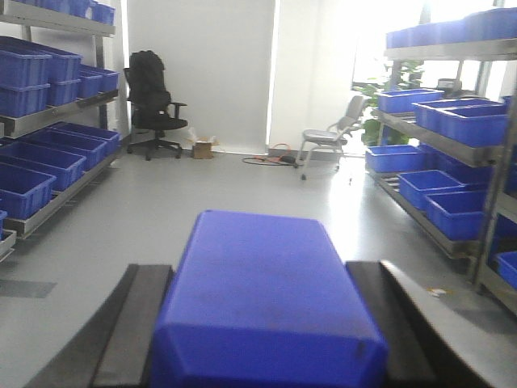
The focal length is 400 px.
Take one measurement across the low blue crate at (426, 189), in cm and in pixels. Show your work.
Physical size ≈ 40.5 cm
Edge pixels: (400, 192), (463, 186)
Size in pixels = sqrt((463 - 400)^2 + (192 - 186)^2) = 63 px
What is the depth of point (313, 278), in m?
0.092
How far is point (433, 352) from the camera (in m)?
0.079
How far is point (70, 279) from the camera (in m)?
1.991
